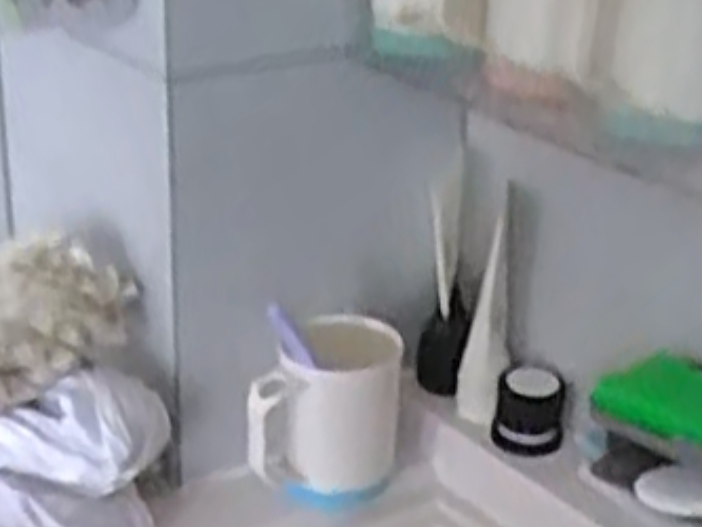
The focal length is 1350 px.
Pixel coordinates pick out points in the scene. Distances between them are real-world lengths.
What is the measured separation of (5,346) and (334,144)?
228 millimetres

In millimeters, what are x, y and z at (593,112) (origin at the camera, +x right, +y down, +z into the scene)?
(121, -75, 669)

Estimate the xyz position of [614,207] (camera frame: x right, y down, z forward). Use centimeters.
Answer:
(18.2, -3.9, 92.6)

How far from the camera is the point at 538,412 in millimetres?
898

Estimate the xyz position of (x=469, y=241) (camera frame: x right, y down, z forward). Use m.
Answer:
(0.080, -0.015, 0.915)

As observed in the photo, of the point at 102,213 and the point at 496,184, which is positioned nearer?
the point at 496,184

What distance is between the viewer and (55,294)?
84.1 centimetres

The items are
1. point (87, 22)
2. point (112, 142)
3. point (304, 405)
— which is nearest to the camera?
point (87, 22)

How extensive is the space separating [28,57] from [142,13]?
69 millimetres

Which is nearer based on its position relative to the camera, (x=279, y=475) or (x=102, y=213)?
(x=279, y=475)

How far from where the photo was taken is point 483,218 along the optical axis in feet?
2.99

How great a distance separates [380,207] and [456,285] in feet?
0.28

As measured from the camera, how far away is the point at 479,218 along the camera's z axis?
2.991ft

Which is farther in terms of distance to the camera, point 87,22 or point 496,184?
point 496,184

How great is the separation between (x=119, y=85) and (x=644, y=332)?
0.40 metres

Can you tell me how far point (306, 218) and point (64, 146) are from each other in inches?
7.10

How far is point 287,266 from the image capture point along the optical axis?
88.3cm

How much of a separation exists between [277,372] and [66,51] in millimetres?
234

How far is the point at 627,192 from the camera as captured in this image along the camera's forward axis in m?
0.92

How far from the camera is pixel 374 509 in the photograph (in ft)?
2.95

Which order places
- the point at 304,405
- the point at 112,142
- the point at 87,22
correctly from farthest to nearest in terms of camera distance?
1. the point at 112,142
2. the point at 304,405
3. the point at 87,22

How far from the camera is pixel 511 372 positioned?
88.2cm

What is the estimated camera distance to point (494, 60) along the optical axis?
0.70 m
